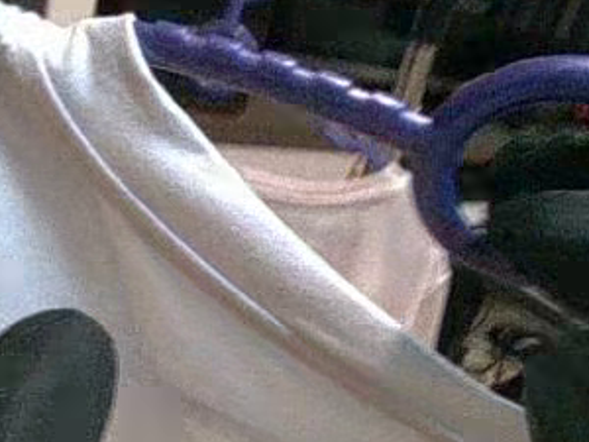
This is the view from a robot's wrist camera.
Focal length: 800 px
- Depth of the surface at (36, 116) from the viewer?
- 19.1cm
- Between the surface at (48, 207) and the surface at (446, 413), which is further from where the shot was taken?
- the surface at (48, 207)
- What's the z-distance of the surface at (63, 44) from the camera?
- 19.3cm
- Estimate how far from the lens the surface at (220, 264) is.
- 18.5cm
